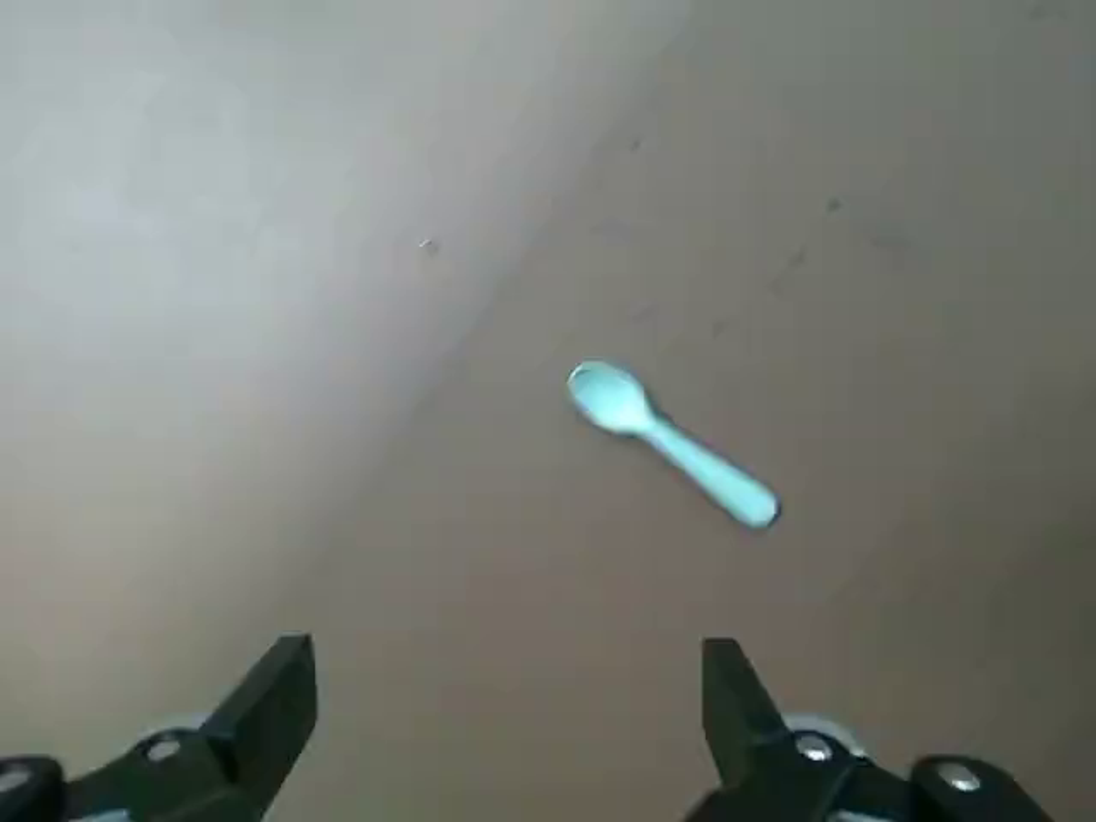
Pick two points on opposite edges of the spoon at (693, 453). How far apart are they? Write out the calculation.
Physical size ≈ 16.0 cm
Edge pixels: (571, 371), (779, 510)
Size in the image = √((779 − 571)² + (510 − 371)²) = 250 px
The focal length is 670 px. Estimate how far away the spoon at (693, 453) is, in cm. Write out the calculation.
Depth = focal length × physical size ÷ size in the image = 670 × 16.0 ÷ 250 = 42.9 cm
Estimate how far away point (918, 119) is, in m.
0.376
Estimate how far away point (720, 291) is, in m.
0.402
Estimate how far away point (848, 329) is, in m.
0.400
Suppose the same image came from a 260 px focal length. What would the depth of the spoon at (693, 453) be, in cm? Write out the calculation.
Depth = focal length × physical size ÷ size in the image = 260 × 16.0 ÷ 250 = 16.6 cm
